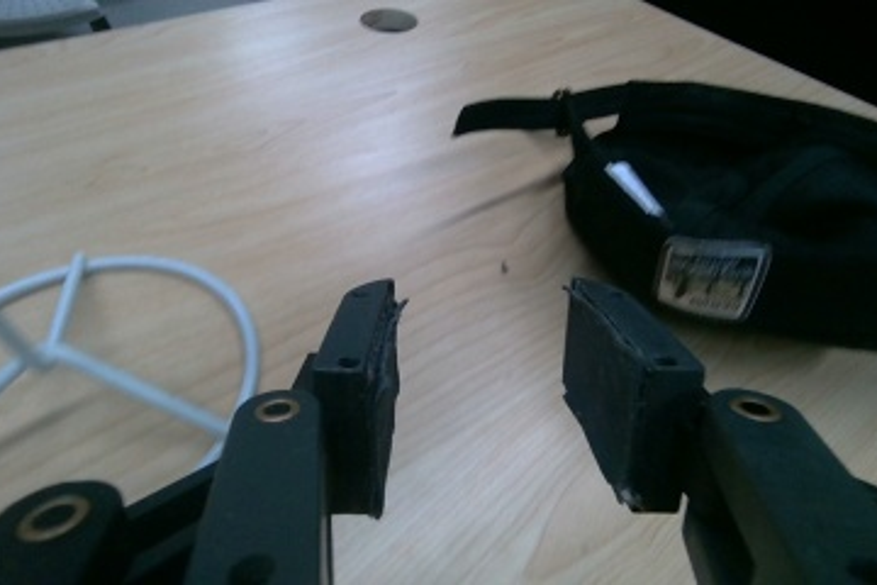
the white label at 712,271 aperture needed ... 3.6 centimetres.
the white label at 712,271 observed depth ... 18.3 centimetres.
